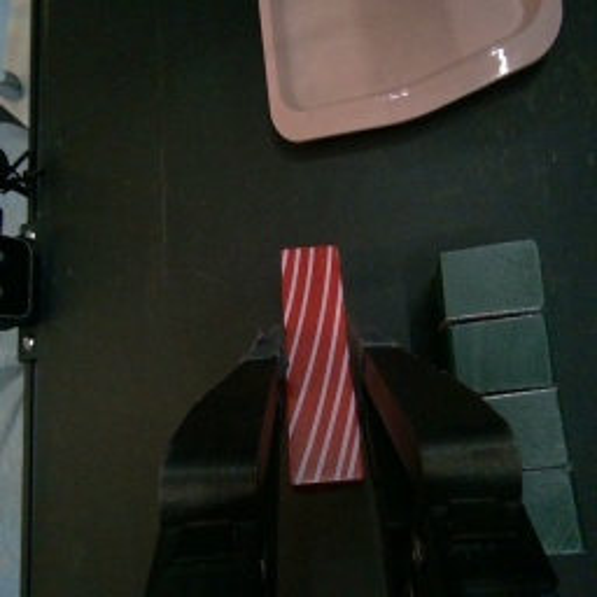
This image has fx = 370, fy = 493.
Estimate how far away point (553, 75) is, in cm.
18.1
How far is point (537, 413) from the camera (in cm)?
13.5
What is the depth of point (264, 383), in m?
0.098
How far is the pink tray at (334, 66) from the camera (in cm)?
19.3
